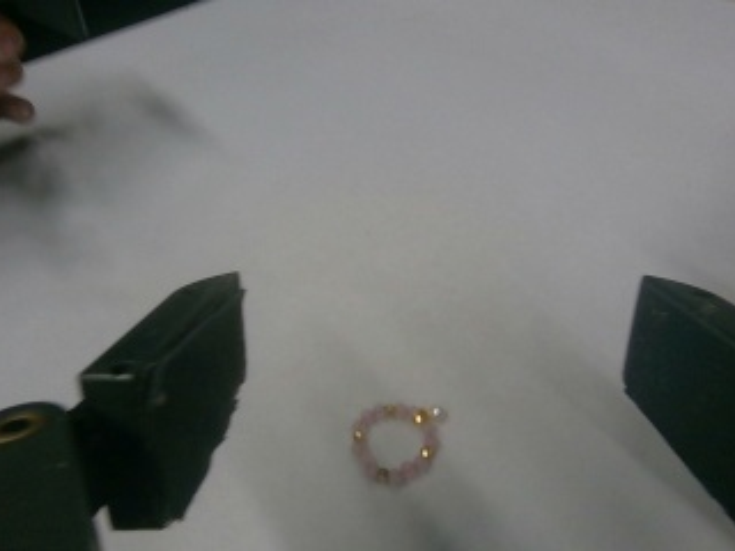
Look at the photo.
Query: For this image, determine the depth of pixel (625,67). [m] Tell me briefly.
Result: About 0.290 metres from the camera.
Query: Please compute the straight-line distance between pixel (306,239) and pixel (272,219). [m] Tell me briefly.
Result: Roughly 0.025 metres.
Query: Find out if pixel (370,161) is farther than 0.12 metres from the camera
Reply YES or NO.
Result: YES
